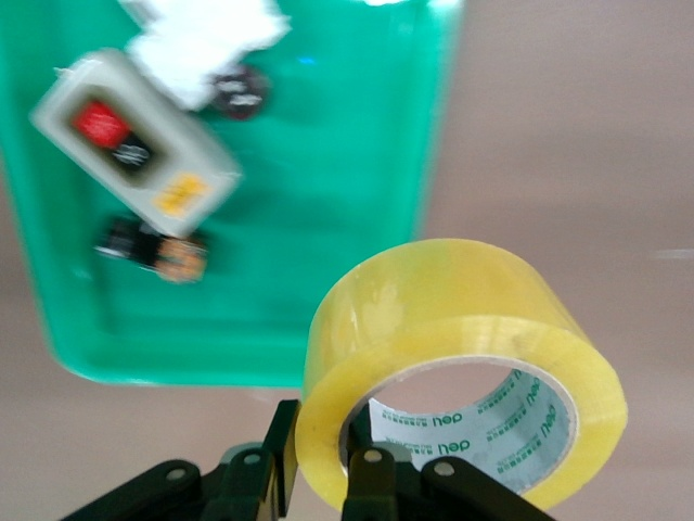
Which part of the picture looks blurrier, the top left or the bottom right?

The top left

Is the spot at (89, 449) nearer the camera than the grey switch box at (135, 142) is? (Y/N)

N

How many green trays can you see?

There is one green tray.

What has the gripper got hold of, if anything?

A roll of yellowish tape

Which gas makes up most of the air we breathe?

Nitrogen

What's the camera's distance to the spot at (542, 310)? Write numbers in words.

Twelve centimetres

